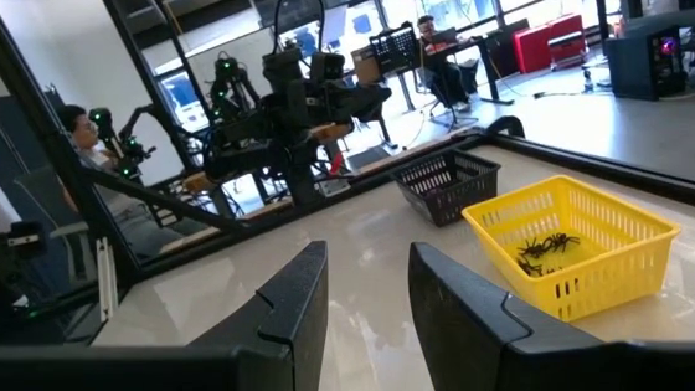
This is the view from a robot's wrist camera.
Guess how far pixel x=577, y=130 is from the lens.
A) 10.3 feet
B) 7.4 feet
A
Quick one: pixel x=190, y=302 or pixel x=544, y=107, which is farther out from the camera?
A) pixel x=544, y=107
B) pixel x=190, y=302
A
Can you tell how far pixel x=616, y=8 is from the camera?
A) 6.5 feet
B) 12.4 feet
B
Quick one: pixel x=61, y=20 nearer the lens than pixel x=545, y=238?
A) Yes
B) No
B
